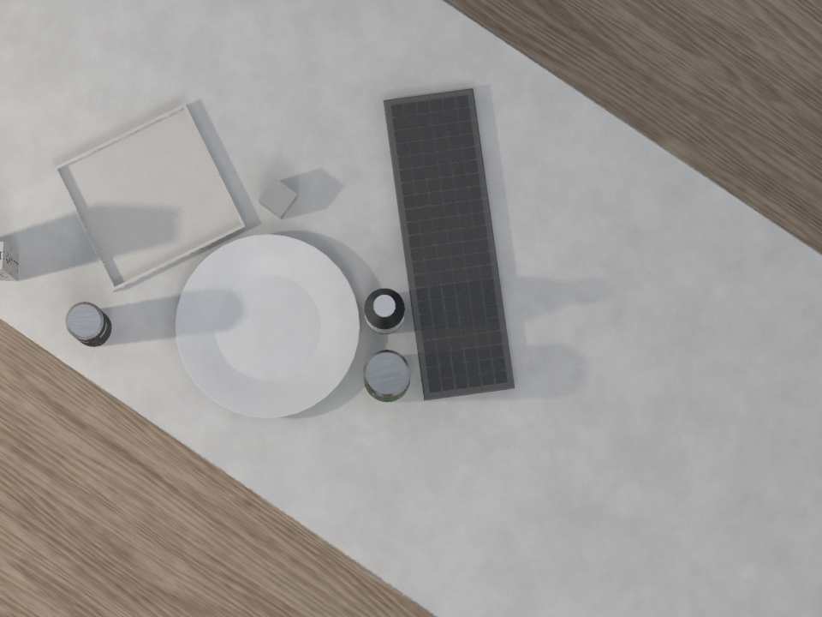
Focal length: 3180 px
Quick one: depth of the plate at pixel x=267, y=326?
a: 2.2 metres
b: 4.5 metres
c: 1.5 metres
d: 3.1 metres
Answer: b
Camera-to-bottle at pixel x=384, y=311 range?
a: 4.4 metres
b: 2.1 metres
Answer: a
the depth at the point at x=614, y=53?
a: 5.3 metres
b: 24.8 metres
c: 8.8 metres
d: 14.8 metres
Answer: a
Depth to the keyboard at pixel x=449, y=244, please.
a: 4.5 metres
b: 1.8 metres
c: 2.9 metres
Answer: a
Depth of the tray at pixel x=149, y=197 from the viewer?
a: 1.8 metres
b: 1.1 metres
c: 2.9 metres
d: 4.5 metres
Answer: d
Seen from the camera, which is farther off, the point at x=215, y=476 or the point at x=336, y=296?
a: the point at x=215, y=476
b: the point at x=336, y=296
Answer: a
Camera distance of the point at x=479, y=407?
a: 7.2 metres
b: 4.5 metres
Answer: b
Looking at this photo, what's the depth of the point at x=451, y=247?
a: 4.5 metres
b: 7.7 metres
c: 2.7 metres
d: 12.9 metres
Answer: a
